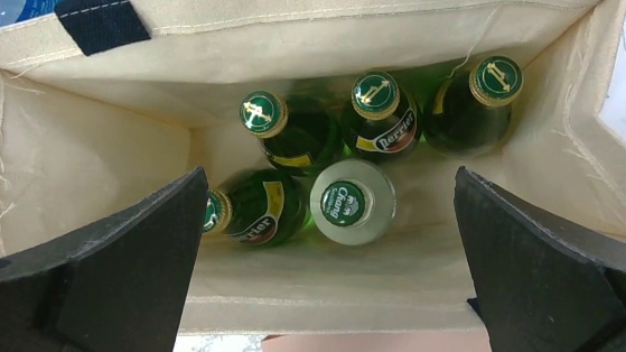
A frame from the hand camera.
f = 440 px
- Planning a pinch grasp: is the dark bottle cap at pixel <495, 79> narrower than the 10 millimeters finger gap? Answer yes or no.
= no
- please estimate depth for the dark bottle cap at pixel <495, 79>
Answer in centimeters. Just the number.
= 24.5
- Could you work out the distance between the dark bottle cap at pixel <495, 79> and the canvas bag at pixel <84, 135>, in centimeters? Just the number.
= 25.8
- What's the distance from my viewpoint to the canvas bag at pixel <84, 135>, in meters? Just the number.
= 0.283
